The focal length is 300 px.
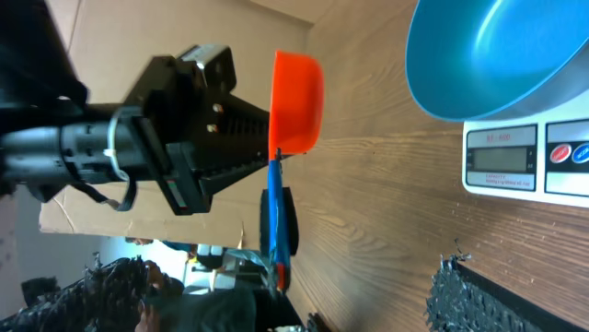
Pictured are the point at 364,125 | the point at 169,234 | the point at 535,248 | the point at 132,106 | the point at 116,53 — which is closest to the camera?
the point at 132,106

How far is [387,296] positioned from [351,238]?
0.421ft

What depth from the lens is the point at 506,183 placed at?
26.6 cm

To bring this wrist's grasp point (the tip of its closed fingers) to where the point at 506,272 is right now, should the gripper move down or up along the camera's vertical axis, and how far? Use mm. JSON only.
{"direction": "down", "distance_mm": 63}

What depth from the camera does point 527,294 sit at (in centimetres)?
25.0

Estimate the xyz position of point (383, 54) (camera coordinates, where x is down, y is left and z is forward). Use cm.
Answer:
(-19.2, -16.0, 52.3)

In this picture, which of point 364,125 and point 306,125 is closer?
point 306,125

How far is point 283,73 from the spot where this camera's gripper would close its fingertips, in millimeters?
106

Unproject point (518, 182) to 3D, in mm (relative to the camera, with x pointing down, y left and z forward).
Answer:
(15, -196, 256)

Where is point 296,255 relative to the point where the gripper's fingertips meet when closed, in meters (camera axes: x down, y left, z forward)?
(0.195, -0.012, 0.661)

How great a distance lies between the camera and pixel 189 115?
18.9cm

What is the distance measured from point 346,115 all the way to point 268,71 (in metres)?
0.420

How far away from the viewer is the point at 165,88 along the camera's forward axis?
0.555 ft

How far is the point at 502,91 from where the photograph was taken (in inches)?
10.18

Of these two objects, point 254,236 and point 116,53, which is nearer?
point 116,53

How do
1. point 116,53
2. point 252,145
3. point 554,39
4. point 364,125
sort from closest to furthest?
point 252,145 < point 554,39 < point 364,125 < point 116,53

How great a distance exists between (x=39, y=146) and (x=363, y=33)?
58.1 cm

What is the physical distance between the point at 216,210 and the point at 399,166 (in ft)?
2.230

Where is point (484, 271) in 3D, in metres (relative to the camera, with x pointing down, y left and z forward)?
(0.104, -0.187, 0.289)

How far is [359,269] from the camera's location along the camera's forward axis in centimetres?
49.0

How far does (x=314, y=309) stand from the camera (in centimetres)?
62.0

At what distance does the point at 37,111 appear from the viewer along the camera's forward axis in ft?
0.608

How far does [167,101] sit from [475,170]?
28.7 centimetres

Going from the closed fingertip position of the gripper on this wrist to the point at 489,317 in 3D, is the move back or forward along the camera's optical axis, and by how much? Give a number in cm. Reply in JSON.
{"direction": "back", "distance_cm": 2.5}

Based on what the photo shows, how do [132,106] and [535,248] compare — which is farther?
[535,248]

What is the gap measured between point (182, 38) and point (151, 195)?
18.63 inches

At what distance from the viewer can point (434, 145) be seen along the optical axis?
37.7cm
